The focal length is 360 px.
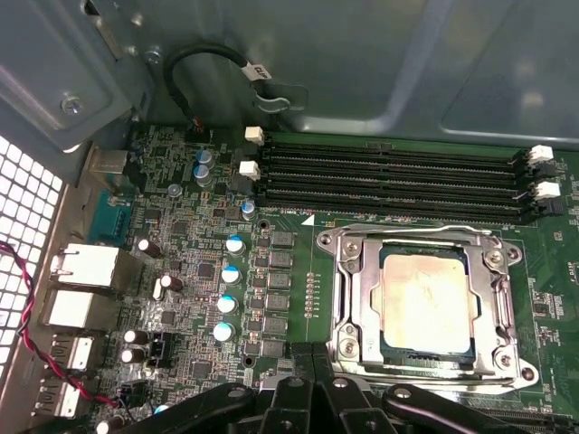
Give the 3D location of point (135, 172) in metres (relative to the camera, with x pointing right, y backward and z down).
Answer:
(-0.078, -0.182, -0.025)

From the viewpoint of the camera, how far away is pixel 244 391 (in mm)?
104

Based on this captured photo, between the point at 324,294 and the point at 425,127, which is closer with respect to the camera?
the point at 324,294

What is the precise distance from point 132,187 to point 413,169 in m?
0.15

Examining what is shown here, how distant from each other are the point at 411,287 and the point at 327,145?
8.6 cm

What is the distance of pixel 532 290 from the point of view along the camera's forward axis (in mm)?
173

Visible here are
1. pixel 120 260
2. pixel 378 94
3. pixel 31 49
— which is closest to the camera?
pixel 31 49

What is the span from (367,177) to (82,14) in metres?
0.14

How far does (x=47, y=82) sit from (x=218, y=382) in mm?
136

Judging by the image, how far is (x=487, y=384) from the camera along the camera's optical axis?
0.517ft

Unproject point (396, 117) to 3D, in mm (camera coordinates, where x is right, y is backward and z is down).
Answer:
(58, -190, -54)

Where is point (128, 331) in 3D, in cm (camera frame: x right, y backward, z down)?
(-7.0, -15.8, 4.9)

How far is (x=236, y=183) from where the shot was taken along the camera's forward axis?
186 mm

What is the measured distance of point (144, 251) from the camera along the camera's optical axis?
0.565 feet

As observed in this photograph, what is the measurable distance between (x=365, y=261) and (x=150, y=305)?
0.10 metres

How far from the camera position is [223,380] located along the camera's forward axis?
16.1cm

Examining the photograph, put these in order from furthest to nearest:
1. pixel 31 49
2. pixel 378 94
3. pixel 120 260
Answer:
pixel 378 94 → pixel 120 260 → pixel 31 49

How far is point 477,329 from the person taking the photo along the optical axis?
16.0 cm

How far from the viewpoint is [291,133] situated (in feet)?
0.67

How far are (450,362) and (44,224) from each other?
0.18 metres

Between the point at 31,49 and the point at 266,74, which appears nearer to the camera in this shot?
the point at 31,49

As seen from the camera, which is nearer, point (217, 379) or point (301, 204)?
point (217, 379)

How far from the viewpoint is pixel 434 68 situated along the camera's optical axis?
0.15 m
